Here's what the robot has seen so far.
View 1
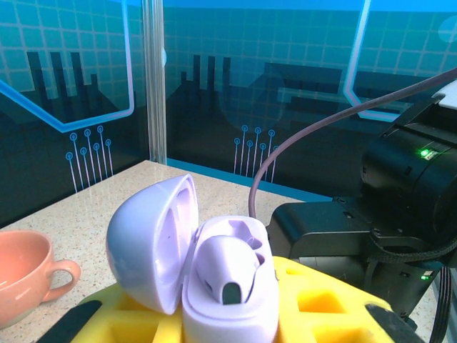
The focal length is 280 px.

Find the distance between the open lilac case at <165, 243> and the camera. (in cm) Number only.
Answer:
6.0
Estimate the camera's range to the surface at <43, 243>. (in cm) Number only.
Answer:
36.6
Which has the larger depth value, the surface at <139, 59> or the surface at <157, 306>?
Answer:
surface at <139, 59>
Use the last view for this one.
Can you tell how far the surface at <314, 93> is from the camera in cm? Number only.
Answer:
63.1
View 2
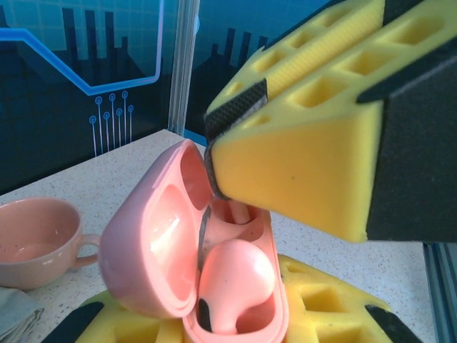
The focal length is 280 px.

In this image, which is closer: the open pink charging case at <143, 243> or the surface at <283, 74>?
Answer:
open pink charging case at <143, 243>
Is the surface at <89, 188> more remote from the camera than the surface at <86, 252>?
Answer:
Yep.
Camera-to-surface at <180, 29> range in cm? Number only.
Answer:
71.2
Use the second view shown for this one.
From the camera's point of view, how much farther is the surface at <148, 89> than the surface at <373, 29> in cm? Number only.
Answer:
63.5
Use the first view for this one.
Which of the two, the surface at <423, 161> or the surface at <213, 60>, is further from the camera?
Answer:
surface at <213, 60>
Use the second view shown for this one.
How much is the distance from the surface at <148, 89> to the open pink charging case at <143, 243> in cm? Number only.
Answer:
73.2
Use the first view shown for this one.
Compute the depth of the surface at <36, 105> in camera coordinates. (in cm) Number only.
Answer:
51.9
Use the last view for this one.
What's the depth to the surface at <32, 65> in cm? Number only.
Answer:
45.3
